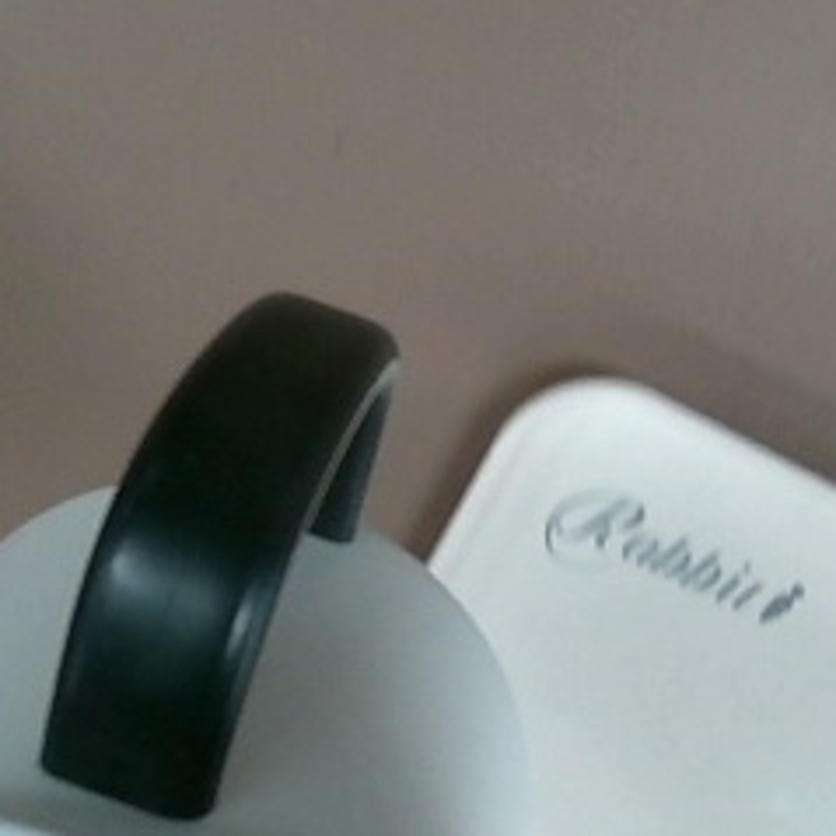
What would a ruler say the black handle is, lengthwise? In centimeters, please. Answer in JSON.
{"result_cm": 4.8}

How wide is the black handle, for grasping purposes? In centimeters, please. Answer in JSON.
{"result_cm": 1.6}

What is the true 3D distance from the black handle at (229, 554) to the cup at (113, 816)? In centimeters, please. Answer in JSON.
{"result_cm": 2.4}

